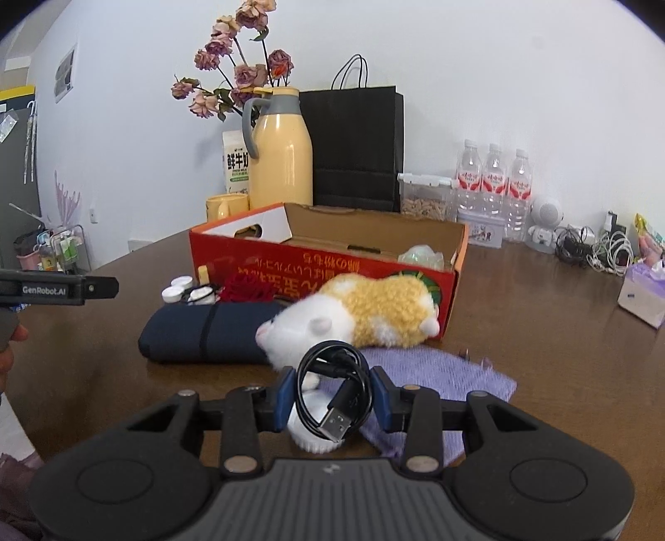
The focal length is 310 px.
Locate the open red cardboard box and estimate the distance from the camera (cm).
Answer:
[332,266], 29.5 cm

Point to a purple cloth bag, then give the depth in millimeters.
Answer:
(440, 376), 201 millimeters

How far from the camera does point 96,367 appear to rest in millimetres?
227

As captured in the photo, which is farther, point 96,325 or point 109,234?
point 109,234

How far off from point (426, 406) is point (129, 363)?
26.9 centimetres

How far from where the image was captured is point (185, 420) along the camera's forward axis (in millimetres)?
72

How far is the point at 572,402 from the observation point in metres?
0.193

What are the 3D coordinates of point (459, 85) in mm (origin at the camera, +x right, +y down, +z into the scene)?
(303, -515, 563)

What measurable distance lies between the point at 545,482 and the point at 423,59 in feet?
2.729

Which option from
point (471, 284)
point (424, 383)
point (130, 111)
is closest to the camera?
point (424, 383)

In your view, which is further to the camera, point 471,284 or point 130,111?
point 130,111

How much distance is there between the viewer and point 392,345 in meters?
0.230

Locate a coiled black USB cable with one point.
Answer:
[310,366]

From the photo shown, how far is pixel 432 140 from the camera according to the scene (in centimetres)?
65.4

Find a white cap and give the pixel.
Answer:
(312,438)

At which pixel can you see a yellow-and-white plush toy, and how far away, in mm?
(374, 311), 226 mm

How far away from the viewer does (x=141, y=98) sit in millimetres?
881

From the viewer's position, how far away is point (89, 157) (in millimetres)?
1133

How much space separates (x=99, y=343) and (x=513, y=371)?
1.359ft

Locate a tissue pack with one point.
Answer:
[642,294]

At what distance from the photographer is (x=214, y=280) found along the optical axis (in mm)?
381

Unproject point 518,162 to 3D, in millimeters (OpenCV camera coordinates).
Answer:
(430, -321, 572)

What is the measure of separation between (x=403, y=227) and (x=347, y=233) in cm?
10.1
